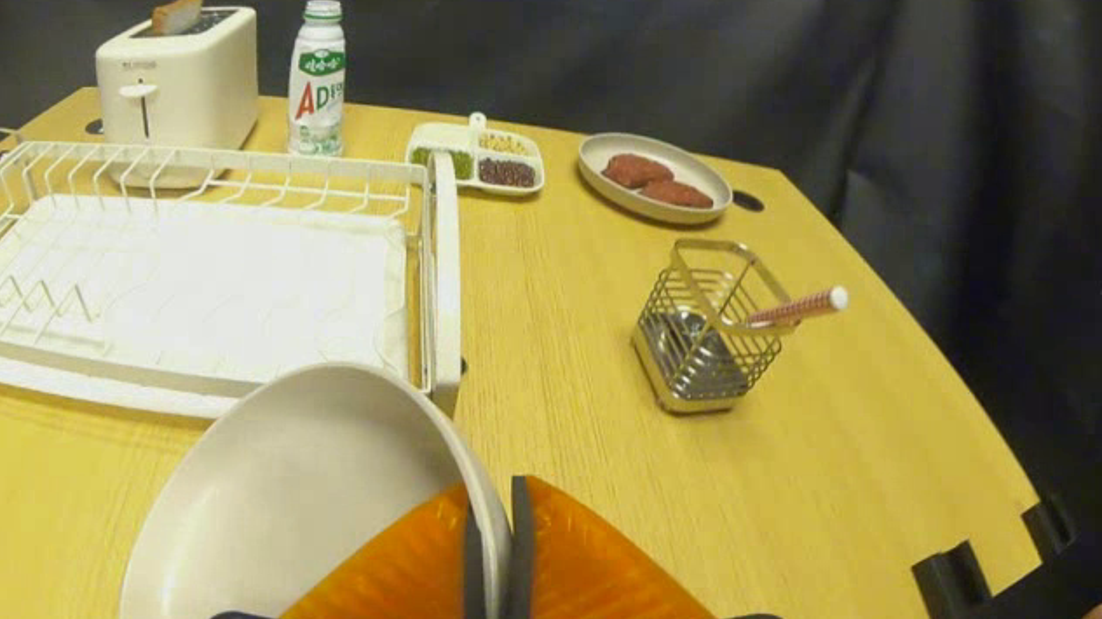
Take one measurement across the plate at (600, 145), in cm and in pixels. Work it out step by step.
Physical size: about 20.1 cm
Edge pixels: (579, 154), (728, 204)
Size in pixels = sqrt((728 - 579)^2 + (204 - 154)^2) = 157 px
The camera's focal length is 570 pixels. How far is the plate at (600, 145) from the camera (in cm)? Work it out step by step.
Depth = focal length * physical size / size in pixels = 570 * 20.1 / 157 = 73.0 cm
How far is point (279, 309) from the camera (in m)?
0.368
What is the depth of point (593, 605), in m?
0.081
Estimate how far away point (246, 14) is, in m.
0.515
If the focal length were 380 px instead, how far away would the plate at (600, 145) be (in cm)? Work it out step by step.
Depth = focal length * physical size / size in pixels = 380 * 20.1 / 157 = 48.6 cm
